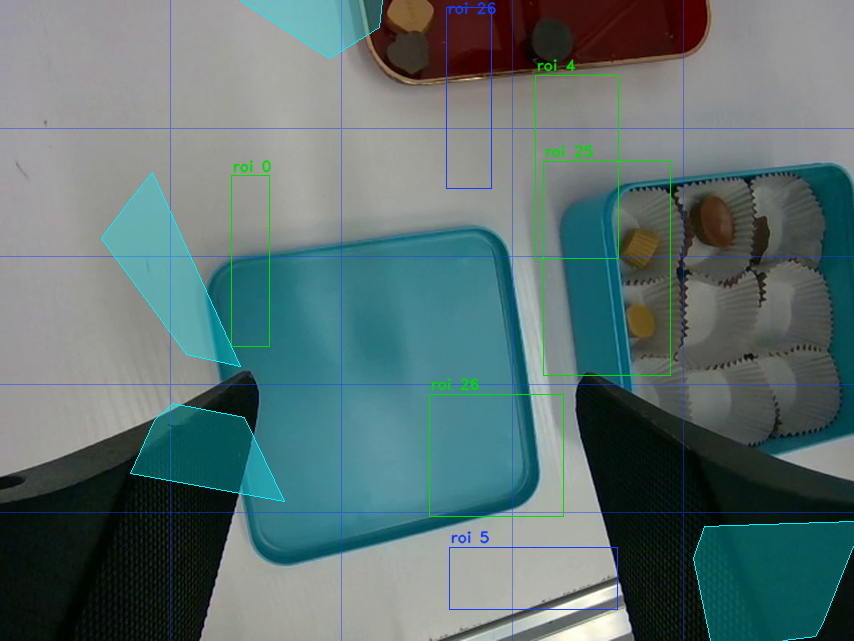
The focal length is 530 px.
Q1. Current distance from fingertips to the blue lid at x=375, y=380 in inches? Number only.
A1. 7.2

